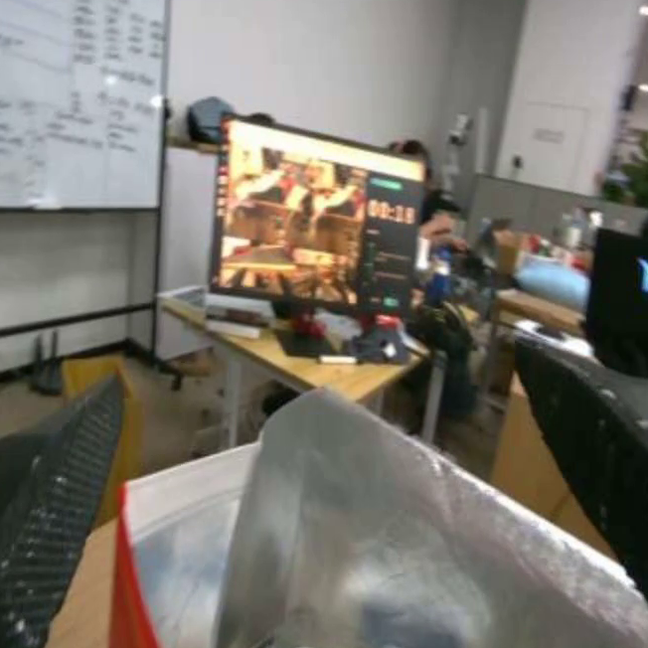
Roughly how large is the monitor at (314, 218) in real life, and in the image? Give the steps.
Physical size ~ 59.3 cm
Endpoints: (214, 204), (416, 233)
Size in pixels = sqrt((416 - 214)**2 + (233 - 204)**2) = 204 px
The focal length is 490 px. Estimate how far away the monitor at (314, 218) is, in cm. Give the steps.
Distance = focal length * physical size / size in pixels = 490 * 59.3 / 204 = 142.4 cm
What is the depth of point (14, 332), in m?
2.661
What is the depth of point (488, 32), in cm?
572.8
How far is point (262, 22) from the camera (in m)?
3.491
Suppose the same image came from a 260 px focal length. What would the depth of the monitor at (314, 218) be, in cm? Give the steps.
Distance = focal length * physical size / size in pixels = 260 * 59.3 / 204 = 75.6 cm
